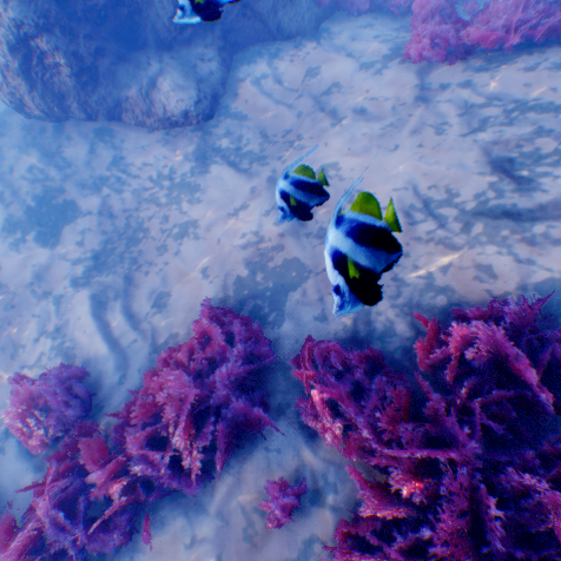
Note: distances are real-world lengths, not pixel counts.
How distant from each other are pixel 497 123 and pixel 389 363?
3.56m

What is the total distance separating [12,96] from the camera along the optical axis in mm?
7904

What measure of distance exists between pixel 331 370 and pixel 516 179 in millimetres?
3050

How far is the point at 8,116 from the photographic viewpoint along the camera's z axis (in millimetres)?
9237

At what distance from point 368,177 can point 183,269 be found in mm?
3077

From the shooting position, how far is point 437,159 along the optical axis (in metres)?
4.88

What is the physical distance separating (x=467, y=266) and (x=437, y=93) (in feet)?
10.8

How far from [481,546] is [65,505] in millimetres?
4109

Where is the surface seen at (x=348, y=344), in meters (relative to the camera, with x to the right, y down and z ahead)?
(0.73, 0.68, 3.96)

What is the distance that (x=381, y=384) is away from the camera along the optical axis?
127 inches

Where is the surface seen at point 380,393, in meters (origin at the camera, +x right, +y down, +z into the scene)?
(0.87, 0.97, 3.20)

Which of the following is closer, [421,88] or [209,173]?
[421,88]

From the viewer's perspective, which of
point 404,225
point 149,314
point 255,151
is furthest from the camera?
point 255,151

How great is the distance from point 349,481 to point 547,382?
1.86m

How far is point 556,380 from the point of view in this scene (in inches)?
116

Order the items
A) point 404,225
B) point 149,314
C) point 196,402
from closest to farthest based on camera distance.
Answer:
point 196,402 < point 404,225 < point 149,314

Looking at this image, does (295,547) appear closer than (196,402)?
Yes

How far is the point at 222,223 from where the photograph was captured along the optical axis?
614cm

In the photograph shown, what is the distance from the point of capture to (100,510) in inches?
164

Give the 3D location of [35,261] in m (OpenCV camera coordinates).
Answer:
(-4.61, -0.36, 7.45)

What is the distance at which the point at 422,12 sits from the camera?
7.21 meters

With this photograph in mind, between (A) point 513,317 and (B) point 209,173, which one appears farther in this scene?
(B) point 209,173

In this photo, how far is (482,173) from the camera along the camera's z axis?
4437mm
